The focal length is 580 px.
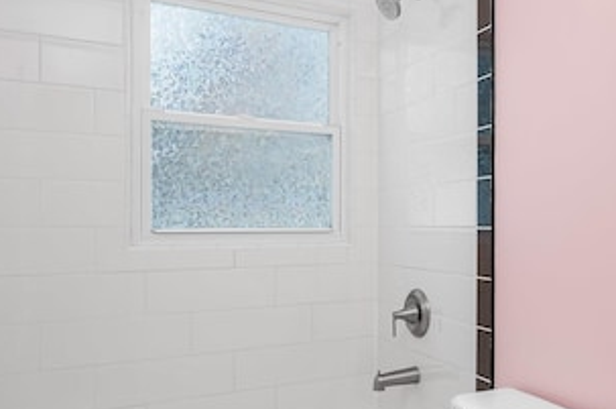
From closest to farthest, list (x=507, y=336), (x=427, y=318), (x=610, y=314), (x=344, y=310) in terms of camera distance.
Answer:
(x=610, y=314), (x=507, y=336), (x=427, y=318), (x=344, y=310)

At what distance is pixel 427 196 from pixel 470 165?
291 millimetres

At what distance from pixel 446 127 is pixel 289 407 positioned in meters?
1.29

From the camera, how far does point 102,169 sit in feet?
7.27

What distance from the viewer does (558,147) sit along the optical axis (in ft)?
4.87

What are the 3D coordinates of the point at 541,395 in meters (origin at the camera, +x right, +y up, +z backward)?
(0.65, -0.53, -1.51)

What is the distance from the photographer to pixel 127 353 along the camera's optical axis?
222 cm

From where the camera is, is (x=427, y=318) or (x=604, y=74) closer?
(x=604, y=74)

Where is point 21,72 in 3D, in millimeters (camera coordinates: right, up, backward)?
(-911, 425, -2144)

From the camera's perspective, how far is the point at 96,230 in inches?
86.8

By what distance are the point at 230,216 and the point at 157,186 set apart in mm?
288

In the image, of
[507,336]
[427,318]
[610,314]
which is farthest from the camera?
[427,318]

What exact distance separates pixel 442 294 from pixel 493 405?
610mm

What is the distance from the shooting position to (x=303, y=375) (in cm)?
241

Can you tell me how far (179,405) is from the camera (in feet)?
7.41

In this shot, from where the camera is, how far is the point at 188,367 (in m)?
2.27

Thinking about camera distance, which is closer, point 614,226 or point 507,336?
point 614,226

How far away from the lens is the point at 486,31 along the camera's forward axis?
5.89 feet

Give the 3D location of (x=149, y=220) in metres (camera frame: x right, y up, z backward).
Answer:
(-0.56, -0.07, -2.29)

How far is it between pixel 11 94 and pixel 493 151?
1574 millimetres

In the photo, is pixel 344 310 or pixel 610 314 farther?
pixel 344 310

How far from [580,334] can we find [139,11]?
1894 mm

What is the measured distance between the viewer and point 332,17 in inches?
100
